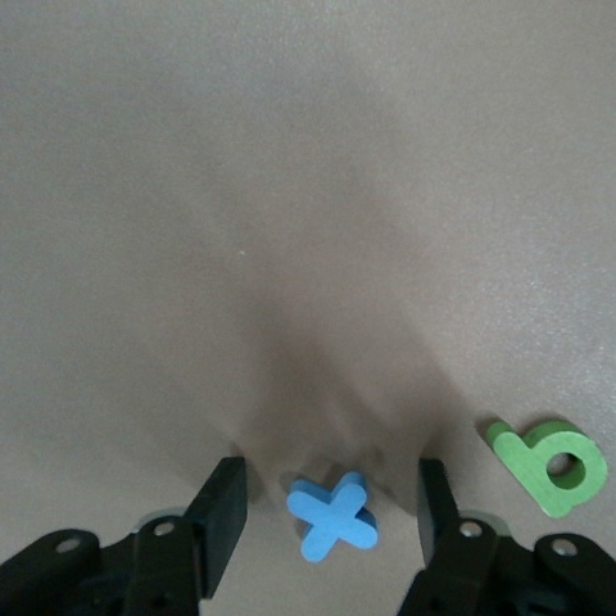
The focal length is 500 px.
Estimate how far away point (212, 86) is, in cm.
13.4
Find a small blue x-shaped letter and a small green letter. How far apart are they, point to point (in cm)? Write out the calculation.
Small blue x-shaped letter: at (335, 513), depth ≈ 14.5 cm
Small green letter: at (526, 456), depth ≈ 14.1 cm
Difference in the image plane ≈ 5.7 cm
Depth difference = 14.5 − 14.1 = 0.4 cm
Straight-line distance = √(difference in the image plane² + depth difference²) = √(5.7² + 0.4²) = 5.7 cm
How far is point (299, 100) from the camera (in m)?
0.13
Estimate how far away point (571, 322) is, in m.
0.14
